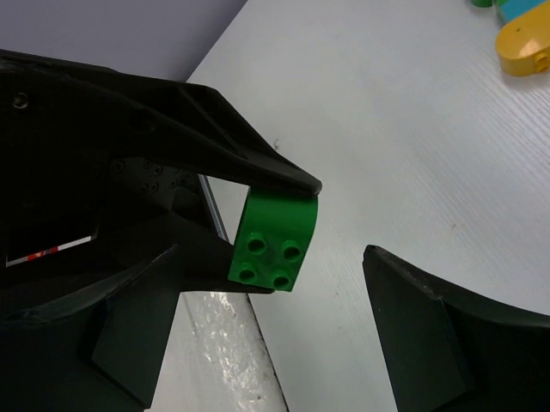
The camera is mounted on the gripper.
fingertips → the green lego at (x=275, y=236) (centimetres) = 0.8
